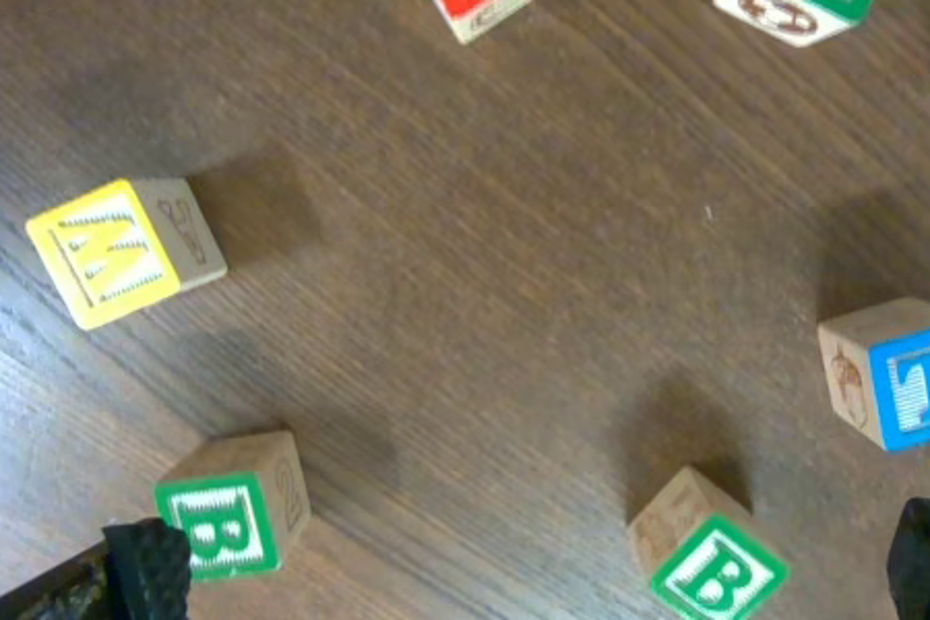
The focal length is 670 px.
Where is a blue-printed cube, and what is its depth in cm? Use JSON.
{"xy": [906, 362], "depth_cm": 17.5}
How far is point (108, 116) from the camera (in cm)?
19.1
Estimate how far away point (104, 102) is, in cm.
19.1
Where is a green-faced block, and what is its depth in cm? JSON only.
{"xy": [232, 497], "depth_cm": 18.2}
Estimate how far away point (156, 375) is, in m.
0.207
